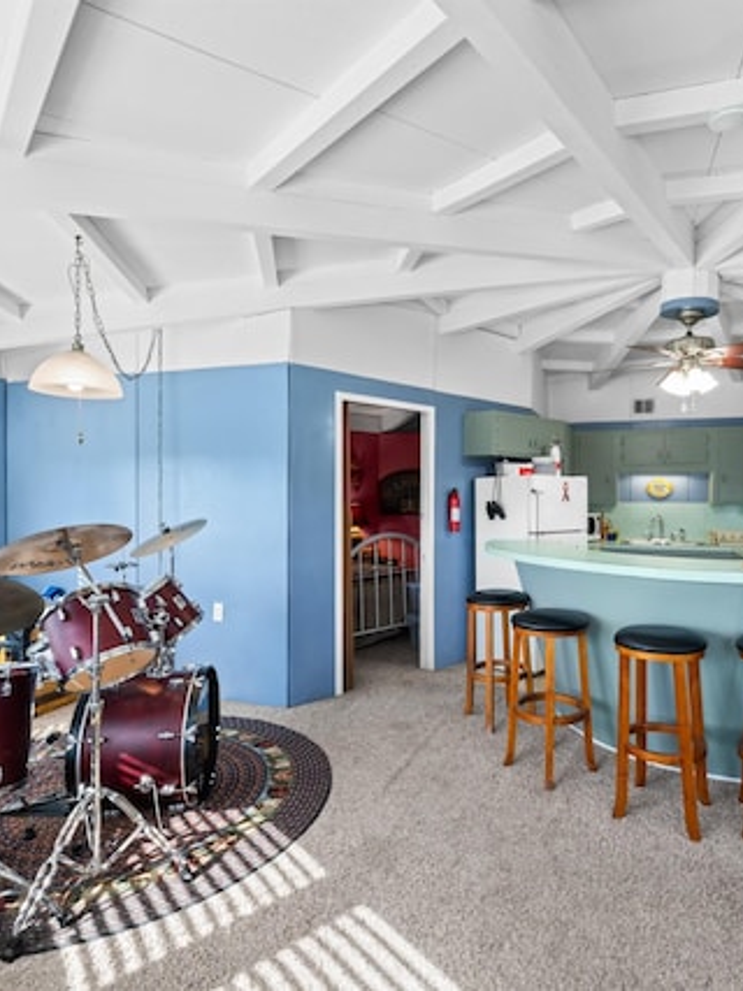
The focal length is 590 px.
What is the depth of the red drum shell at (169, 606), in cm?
253.3
